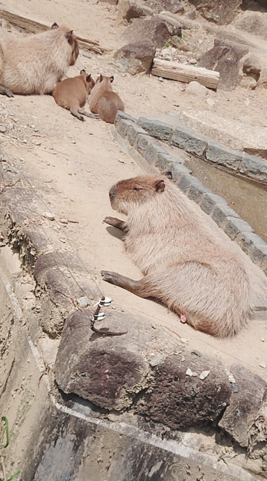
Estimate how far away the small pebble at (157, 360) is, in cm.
312.9
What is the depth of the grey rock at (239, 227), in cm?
573.8
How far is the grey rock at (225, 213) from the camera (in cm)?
592.6
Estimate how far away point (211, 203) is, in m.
6.113
